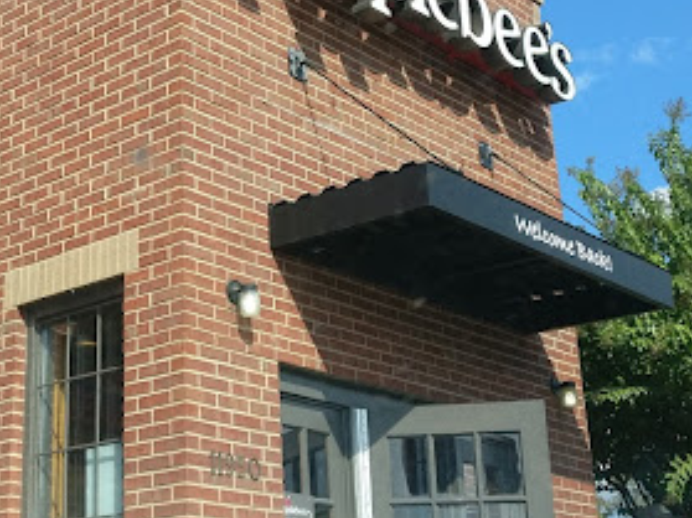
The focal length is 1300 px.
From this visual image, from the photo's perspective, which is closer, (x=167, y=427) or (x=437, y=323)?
(x=167, y=427)

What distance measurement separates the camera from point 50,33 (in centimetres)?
803

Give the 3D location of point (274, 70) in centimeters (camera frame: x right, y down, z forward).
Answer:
(-43, -114, 789)

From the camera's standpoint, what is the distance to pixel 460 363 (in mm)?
9022

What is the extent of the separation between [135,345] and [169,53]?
1.66m

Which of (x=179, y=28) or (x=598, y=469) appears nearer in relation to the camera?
(x=179, y=28)

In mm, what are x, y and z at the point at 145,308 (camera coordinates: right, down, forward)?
(-1070, 268, 6924)

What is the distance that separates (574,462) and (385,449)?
2181mm

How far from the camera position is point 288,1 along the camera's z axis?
323 inches

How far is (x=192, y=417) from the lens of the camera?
6.57m

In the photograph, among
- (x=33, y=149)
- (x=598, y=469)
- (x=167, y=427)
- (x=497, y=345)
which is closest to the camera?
(x=167, y=427)

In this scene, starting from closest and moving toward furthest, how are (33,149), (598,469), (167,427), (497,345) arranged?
1. (167,427)
2. (33,149)
3. (497,345)
4. (598,469)

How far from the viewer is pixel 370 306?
8.24 meters

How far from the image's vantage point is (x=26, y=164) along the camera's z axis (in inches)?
310

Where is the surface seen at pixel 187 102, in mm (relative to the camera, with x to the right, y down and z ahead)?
(-865, -858, 7101)

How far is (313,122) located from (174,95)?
4.08ft

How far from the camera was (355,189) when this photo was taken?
7120mm

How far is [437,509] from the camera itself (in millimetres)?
8052

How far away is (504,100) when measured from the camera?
34.0 feet

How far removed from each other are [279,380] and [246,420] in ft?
1.43

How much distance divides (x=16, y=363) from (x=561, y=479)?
408 cm

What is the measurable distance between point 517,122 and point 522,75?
0.41 metres

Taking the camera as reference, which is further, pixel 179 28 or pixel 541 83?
pixel 541 83
